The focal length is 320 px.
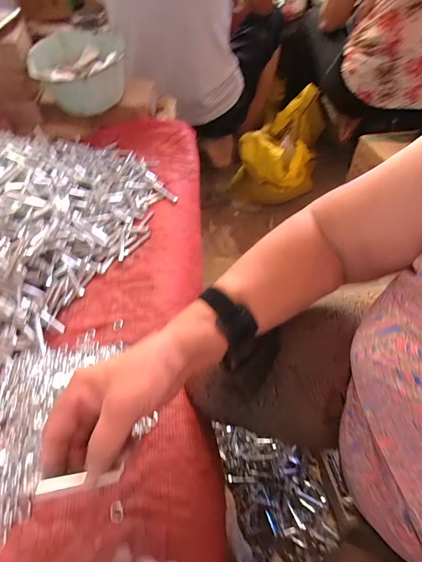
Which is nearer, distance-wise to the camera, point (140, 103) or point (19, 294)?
point (19, 294)

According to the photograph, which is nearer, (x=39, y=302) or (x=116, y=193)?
(x=39, y=302)

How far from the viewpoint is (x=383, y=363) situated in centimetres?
24.7

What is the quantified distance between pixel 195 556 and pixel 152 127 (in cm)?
74.1

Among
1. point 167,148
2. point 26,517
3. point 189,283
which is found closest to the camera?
point 26,517

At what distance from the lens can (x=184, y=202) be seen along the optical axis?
612 millimetres

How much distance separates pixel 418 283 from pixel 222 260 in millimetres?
725

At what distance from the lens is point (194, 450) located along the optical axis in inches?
13.32

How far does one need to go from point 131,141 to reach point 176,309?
484 millimetres

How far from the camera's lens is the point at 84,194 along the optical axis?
0.546 metres

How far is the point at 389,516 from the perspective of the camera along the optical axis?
0.885ft

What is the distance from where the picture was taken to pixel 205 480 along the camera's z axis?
0.328 meters

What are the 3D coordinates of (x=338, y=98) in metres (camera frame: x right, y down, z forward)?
(0.433, -0.622, 1.076)

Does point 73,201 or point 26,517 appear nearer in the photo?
point 26,517

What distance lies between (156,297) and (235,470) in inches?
16.73

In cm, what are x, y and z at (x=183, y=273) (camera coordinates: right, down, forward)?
(-4.5, -1.2, 50.7)

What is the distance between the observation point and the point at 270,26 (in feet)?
3.549

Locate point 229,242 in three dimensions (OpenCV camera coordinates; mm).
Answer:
(63, -134, 1088)

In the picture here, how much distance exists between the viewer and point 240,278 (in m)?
0.300

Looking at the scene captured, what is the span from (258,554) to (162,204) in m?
0.657

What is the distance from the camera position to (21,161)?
52.1cm

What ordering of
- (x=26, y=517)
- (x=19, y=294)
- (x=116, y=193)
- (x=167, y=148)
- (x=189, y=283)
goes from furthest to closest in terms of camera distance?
(x=167, y=148)
(x=116, y=193)
(x=189, y=283)
(x=19, y=294)
(x=26, y=517)

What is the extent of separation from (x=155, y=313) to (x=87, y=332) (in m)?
0.093
